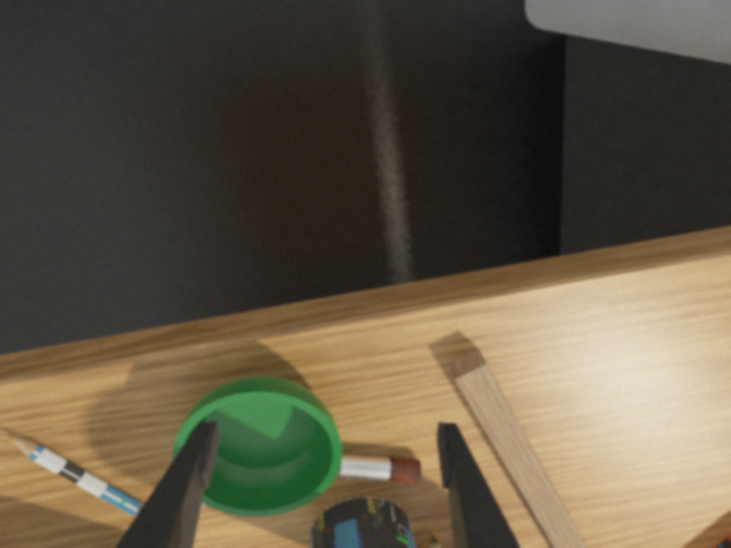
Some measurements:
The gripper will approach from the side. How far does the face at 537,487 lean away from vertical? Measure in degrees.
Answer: 90°
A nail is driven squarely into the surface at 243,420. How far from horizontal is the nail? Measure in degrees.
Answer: 90°
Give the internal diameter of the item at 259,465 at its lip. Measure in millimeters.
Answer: 80 millimeters
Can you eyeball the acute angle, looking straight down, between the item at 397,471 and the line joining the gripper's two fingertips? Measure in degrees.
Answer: 11°
